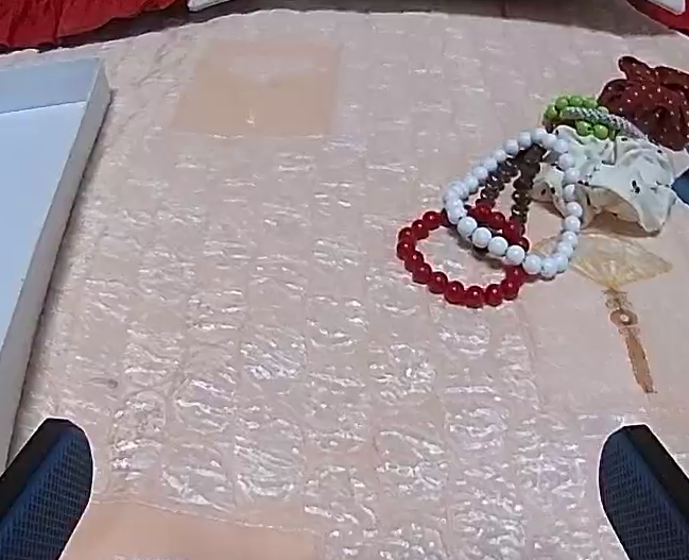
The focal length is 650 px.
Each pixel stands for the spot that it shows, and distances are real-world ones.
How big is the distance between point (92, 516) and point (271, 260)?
150 millimetres

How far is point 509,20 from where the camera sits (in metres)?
0.524

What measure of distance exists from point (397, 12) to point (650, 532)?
20.47 inches

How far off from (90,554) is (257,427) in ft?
0.270

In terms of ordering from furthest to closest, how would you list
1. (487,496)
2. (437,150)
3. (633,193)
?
(437,150) → (633,193) → (487,496)

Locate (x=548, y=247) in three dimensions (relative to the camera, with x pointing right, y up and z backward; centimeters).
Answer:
(10.5, 1.7, -32.5)

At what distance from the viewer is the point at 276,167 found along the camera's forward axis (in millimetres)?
373

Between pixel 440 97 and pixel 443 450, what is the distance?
265 millimetres

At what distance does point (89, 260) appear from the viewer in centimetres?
31.6

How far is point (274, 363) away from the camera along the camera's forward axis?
273 mm

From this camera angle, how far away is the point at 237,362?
0.895ft

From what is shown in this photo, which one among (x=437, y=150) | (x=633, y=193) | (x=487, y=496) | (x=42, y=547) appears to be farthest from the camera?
(x=437, y=150)

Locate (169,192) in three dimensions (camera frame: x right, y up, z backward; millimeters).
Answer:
(-98, 49, -355)

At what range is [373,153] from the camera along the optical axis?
381 mm

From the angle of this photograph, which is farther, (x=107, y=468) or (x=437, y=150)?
(x=437, y=150)

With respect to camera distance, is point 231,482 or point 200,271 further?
point 200,271

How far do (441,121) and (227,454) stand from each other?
0.256 metres

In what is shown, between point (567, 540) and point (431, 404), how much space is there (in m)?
0.077

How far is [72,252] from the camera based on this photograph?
0.321 m

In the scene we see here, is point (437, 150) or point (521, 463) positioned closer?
point (521, 463)

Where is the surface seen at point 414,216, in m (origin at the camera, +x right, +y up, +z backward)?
(0.037, 0.033, -0.340)

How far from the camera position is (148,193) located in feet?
1.163

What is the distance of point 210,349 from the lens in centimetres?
27.9
